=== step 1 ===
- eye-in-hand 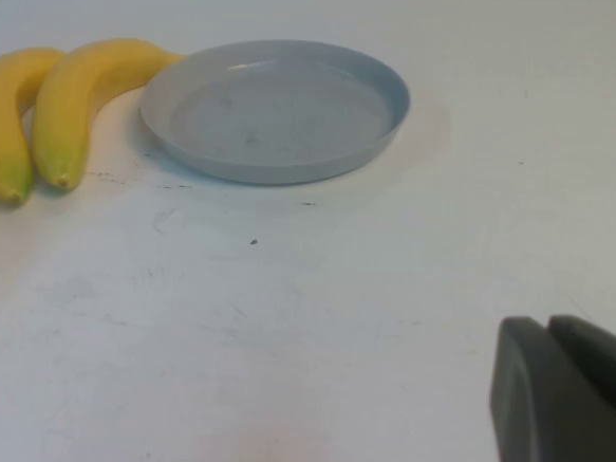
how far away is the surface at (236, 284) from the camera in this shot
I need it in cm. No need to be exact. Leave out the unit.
34
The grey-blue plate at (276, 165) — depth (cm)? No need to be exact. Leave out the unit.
39
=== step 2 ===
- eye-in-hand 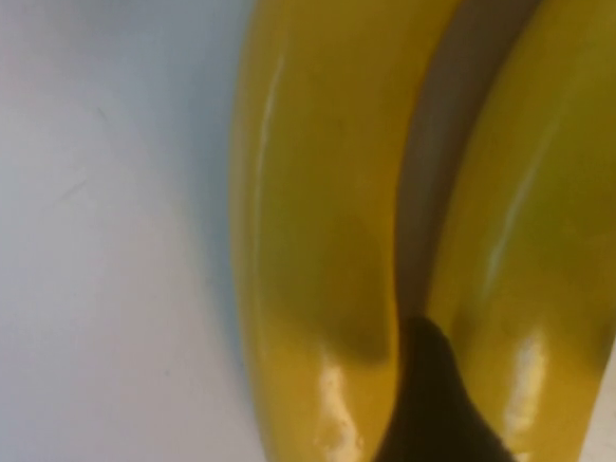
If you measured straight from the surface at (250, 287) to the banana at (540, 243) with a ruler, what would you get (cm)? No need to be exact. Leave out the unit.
6
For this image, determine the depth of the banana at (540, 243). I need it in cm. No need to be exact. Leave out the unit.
12
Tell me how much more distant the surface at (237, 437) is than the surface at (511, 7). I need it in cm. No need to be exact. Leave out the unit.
4
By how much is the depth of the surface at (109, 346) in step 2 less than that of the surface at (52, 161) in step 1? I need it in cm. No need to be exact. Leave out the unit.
20
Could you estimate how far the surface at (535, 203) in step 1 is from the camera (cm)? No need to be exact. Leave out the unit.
39
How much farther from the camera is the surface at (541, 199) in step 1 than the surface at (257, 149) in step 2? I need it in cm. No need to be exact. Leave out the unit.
27
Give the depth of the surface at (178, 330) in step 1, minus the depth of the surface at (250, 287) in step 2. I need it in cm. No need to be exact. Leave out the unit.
17
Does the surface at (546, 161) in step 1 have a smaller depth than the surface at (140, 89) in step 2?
nope
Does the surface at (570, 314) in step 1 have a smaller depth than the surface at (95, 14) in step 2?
nope
